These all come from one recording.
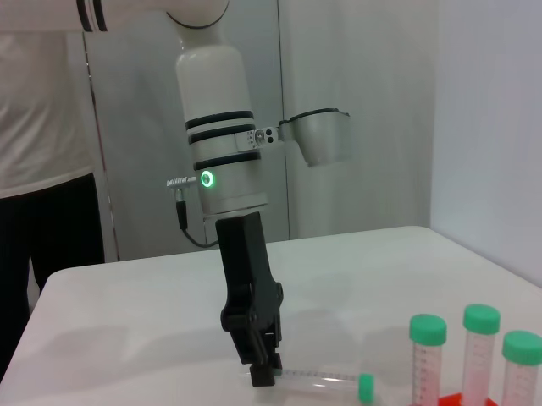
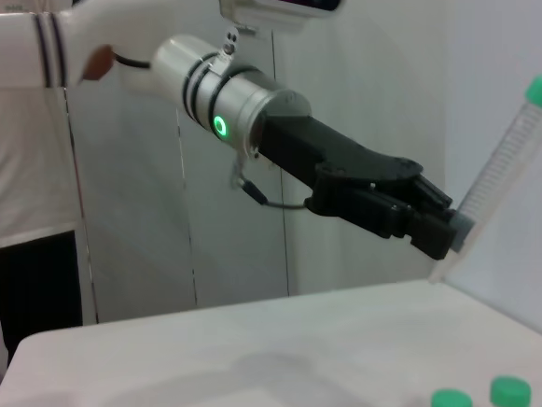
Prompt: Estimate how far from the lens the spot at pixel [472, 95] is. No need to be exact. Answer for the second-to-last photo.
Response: The spot at pixel [472, 95] sits about 646 mm away.

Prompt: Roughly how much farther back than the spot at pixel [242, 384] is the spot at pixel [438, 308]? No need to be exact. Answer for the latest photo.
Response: The spot at pixel [438, 308] sits 155 mm further back.

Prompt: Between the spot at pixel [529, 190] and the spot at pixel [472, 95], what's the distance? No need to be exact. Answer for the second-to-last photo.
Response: Around 146 mm.

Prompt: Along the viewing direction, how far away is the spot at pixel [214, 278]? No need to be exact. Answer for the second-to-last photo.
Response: It's roughly 629 mm from the lens.

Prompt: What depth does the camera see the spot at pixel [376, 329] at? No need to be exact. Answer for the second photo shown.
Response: I'd estimate 630 mm.

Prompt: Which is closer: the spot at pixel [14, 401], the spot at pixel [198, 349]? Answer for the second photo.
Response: The spot at pixel [14, 401] sits closer.

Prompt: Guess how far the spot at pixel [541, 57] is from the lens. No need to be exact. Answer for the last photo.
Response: I'd estimate 560 mm.

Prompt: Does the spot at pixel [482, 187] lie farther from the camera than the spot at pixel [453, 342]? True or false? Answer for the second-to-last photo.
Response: True

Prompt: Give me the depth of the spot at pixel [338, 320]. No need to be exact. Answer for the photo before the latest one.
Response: 518 mm, roughly.

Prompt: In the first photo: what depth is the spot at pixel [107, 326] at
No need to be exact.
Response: Roughly 530 mm.

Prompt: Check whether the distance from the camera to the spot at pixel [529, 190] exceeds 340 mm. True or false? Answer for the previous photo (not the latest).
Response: True

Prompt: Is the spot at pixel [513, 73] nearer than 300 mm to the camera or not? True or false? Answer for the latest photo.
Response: False

